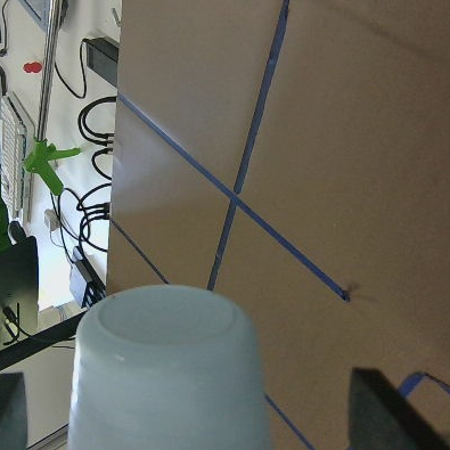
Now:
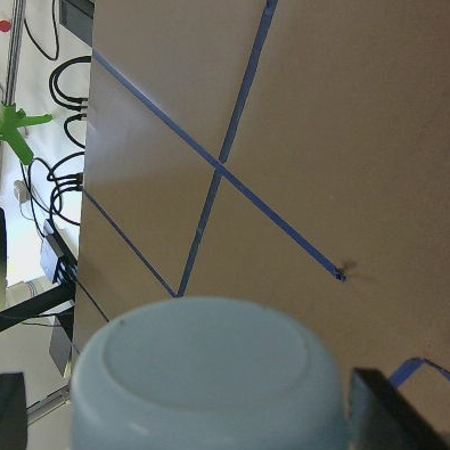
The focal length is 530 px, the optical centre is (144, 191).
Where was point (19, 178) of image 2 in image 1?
[50, 207]
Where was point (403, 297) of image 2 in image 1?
[402, 316]
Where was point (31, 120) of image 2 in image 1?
[61, 153]
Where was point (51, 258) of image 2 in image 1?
[80, 283]
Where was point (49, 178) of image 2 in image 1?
[78, 208]
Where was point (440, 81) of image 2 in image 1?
[420, 124]
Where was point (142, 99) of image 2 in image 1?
[163, 136]
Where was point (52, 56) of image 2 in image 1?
[80, 95]
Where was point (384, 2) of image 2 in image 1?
[369, 57]
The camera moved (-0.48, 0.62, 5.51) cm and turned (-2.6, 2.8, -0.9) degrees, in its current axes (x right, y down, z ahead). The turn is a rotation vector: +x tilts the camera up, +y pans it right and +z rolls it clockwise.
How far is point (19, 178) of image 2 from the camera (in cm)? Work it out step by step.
Match in image 1: (50, 207)
Lens distortion: small
Without the rotation = (50, 207) rotated by (2.6, -2.8, 0.9) degrees = (23, 181)
Parallax in x = 23 - 19 = 4 px, too small to triangulate
Estimated depth ≈ 127.2 cm
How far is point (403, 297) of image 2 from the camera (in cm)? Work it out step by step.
Match in image 1: (402, 316)
Lens distortion: small
Without the rotation = (402, 316) rotated by (2.6, -2.8, 0.9) degrees = (367, 292)
Parallax in x = 367 - 403 = -36 px
Pixels from centre = 367 - 144 = 223 px
Depth = (focal length * move right - pixels from centre * move ahead) / parallax = (530 * (-0.48) - 223 * 5.51) / (-36) = (-254.4 - 1228.73) / (-36) = -1483.13 / (-36) = 41.2 cm
